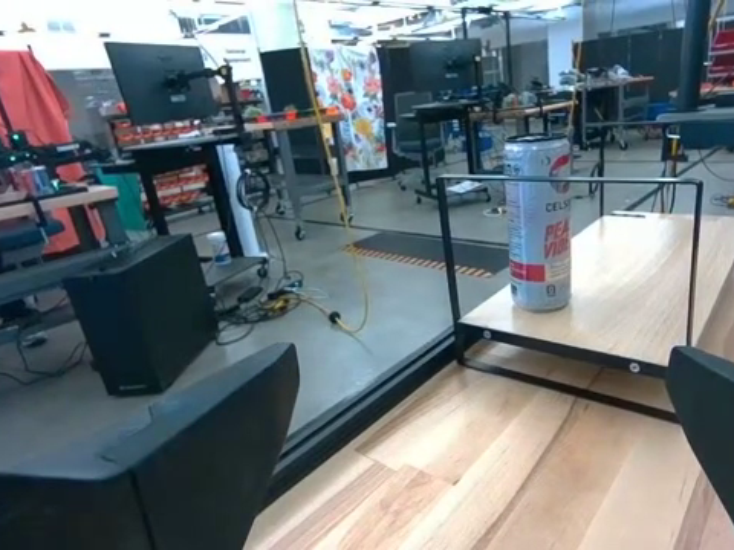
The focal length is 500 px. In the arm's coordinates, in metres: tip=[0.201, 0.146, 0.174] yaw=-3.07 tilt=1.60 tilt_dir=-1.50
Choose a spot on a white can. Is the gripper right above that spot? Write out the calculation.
White can: at (535, 153)
Going straight down, the gripper lands: below the picture
Error right in the picture ≈ 0.069 m
Error up in the picture ≈ 0.323 m
Picture right, in the arm's axes = (cos(yaw), sin(yaw)) = (cos(-3.07), sin(-3.07)) = (-0.997, -0.072)
Picture up, in the arm's axes = (-sin(yaw), cos(yaw)) = (0.072, -0.997)
Move = error right · picture right + error up · picture up = 0.069 · (-0.997, -0.072) + 0.323 · (0.072, -0.997) = (-0.046, -0.327) m
Goal = tip + move = (0.201, 0.146) + (-0.046, -0.327) = (0.155, -0.181) m
Distance to move = √((-0.046)² + (-0.327)²) = 0.330 m
Lined up (within 0.02 m)? 0.330 ≥ 0.02, so no
